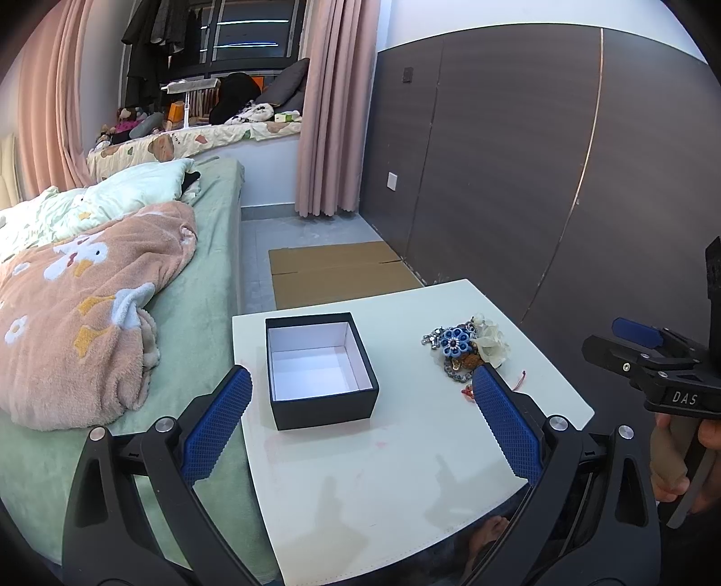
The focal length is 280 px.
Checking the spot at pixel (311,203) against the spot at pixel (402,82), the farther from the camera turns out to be the spot at pixel (311,203).
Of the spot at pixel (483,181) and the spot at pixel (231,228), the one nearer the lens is the spot at pixel (231,228).
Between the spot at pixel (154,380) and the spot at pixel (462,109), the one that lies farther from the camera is the spot at pixel (462,109).
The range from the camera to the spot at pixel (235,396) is 8.9 centimeters.
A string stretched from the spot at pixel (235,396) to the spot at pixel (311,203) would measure 170.9 centimeters.
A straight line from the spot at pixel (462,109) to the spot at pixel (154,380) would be 120.0 centimeters long.
